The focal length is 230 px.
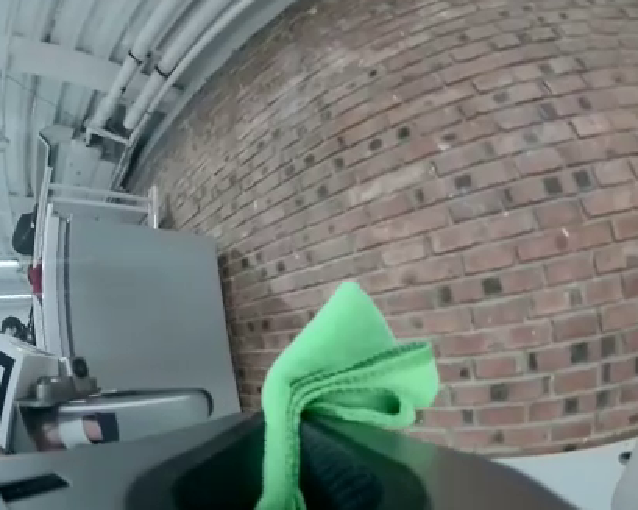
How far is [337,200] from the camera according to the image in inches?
26.86

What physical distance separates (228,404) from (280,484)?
0.768 meters

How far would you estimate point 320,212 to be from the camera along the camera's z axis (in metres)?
0.706

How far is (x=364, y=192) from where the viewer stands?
2.111ft

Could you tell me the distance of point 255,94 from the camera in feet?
3.035

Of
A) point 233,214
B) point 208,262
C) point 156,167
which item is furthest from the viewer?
point 156,167

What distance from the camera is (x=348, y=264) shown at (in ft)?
2.114

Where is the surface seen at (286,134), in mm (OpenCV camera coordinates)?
(-107, -430, 805)

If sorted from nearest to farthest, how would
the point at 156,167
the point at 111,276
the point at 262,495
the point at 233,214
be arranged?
1. the point at 262,495
2. the point at 111,276
3. the point at 233,214
4. the point at 156,167

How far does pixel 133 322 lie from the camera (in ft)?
1.637

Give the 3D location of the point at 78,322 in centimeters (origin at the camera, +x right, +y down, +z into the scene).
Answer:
(-57.4, 13.9, 37.8)

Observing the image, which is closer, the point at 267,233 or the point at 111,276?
the point at 111,276

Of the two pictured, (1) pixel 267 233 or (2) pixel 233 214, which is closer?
(1) pixel 267 233

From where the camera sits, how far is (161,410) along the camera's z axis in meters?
0.112

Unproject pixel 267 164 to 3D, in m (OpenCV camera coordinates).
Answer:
(-0.181, -0.335, 0.836)

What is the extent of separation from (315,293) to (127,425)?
602 millimetres

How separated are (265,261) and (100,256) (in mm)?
509

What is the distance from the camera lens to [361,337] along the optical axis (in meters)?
0.109

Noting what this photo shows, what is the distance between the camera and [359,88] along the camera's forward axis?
679 mm

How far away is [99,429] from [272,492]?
11.7cm

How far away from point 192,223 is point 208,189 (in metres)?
0.190

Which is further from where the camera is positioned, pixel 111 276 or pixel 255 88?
pixel 255 88

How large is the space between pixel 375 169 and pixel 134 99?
1.684 metres
